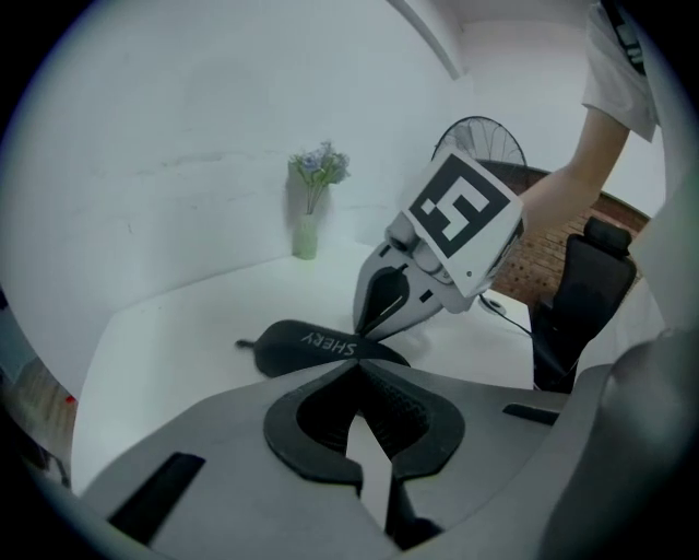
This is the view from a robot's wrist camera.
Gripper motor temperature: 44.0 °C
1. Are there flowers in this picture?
Yes, there are.
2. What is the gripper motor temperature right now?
The gripper motor temperature is 44.0 °C.
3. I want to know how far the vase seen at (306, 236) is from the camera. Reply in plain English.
In camera coordinates, the vase seen at (306, 236) has a depth of 42.6 centimeters.
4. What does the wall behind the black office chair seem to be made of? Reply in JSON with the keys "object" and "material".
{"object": "wall behind the chair", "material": "brick"}
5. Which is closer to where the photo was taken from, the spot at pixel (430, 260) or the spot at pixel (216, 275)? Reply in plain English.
Comparing the spot at pixel (430, 260) and the spot at pixel (216, 275), the smaller distance from the camera belongs to the spot at pixel (430, 260).
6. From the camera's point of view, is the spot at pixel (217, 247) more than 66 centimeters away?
No.
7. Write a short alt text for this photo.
Two grippers work around a dark pouch on a white table, with a vase of flowers by the wall.
